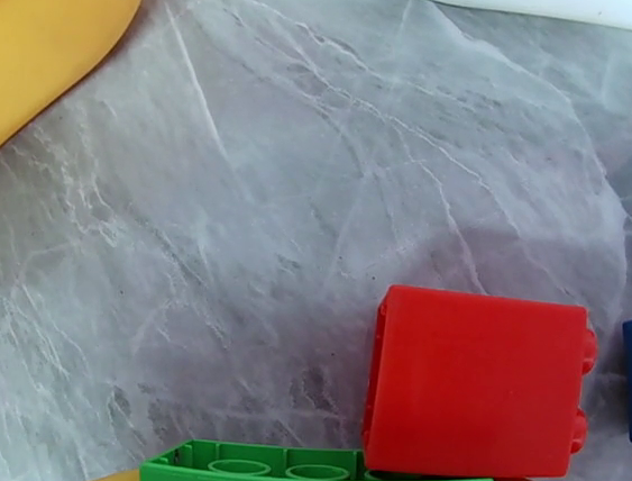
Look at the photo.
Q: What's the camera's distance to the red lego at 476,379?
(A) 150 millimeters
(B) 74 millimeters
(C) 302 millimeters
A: B
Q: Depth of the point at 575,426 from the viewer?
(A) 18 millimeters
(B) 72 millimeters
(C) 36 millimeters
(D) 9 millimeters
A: B
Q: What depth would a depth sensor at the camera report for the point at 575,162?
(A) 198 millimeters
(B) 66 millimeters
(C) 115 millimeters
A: C
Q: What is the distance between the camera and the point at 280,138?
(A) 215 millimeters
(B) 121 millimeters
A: B
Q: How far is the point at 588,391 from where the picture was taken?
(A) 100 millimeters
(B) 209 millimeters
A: A
